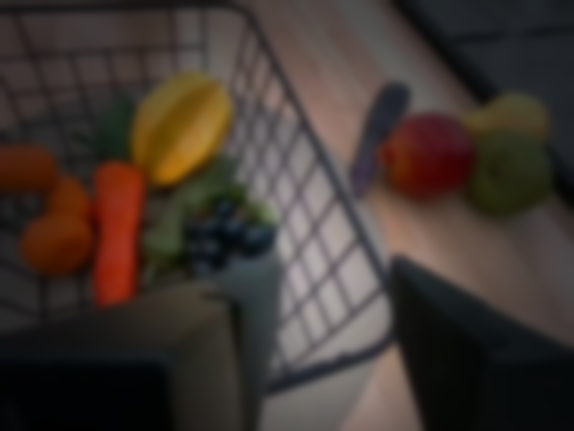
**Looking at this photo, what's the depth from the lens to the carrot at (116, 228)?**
I'd say 10.8 inches.

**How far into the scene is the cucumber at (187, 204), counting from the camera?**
That's 10.9 inches.

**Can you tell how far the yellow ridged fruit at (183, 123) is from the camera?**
Estimated at 11.7 inches.

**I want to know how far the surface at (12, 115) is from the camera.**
Its depth is about 14.1 inches.

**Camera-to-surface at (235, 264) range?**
Looks like 10.3 inches.

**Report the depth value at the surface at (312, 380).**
Roughly 6.7 inches.

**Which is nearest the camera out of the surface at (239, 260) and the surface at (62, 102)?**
The surface at (239, 260).

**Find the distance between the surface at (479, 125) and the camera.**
Around 15.8 inches.

